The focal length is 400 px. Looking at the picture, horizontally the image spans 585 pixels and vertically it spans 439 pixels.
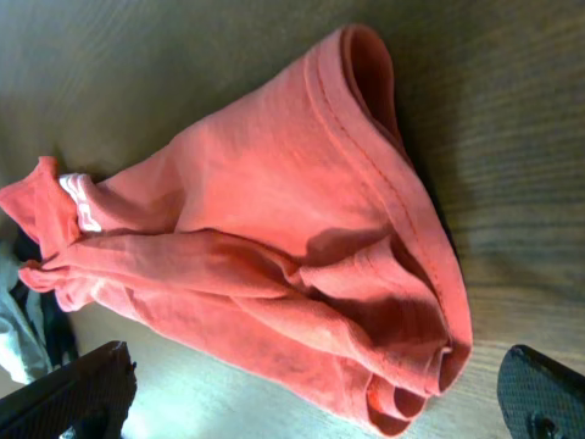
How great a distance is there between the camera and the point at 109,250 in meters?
0.33

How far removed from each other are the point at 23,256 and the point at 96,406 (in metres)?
0.86

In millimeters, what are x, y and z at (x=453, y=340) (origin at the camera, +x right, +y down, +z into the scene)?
(53, 40, 127)

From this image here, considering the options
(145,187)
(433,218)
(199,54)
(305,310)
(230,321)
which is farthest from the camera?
(145,187)

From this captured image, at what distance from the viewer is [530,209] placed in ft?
0.34

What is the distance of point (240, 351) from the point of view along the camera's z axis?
0.24 meters

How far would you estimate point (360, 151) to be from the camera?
0.392 ft

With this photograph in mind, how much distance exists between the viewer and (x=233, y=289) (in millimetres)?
194

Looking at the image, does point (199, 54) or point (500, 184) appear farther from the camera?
point (199, 54)

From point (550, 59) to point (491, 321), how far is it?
78 millimetres

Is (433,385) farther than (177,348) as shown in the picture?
No

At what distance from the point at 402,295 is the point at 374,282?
0.01 m

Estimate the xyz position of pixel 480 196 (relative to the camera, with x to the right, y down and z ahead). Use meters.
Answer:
(0.056, -0.007, 0.114)

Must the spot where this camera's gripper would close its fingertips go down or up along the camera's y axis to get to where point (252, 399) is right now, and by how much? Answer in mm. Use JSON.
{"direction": "down", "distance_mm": 87}

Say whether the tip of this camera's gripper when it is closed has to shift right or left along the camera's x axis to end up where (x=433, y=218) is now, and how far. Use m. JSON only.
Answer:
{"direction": "right", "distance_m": 0.038}

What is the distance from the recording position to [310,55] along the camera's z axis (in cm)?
12.0

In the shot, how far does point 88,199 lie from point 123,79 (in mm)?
126

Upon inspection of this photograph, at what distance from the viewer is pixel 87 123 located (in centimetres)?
37.5

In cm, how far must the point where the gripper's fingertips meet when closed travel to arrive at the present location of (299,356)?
10.9

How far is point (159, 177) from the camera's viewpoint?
261 millimetres

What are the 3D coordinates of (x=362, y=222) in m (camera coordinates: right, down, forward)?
(0.025, 0.001, 0.137)

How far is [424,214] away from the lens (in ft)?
0.39

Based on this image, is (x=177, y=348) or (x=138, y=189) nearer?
(x=138, y=189)

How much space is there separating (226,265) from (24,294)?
77.6 cm

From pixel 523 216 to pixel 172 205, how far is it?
21.1 cm

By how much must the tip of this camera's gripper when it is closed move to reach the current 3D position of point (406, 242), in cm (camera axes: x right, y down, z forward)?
(3.1, -2.7, 3.1)

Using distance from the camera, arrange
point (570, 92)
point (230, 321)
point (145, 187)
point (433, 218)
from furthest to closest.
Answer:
point (145, 187) → point (230, 321) → point (433, 218) → point (570, 92)
